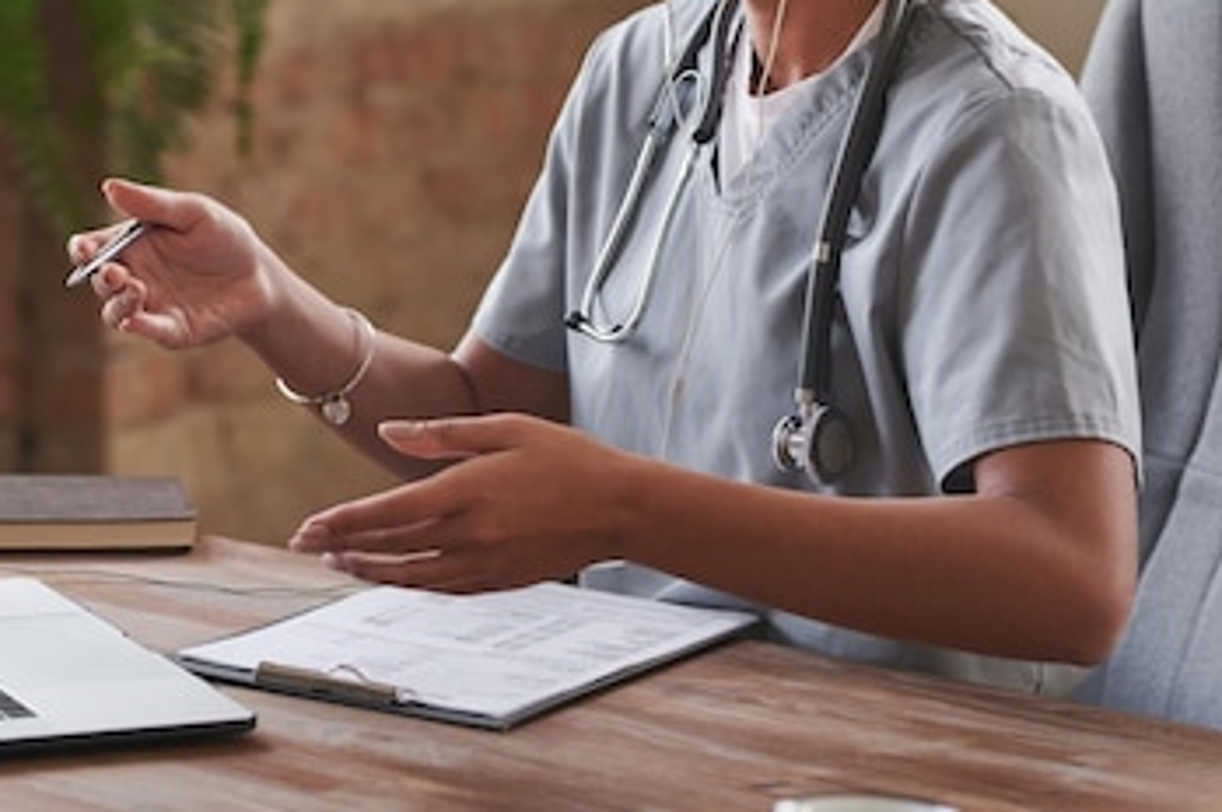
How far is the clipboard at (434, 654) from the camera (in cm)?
196.2
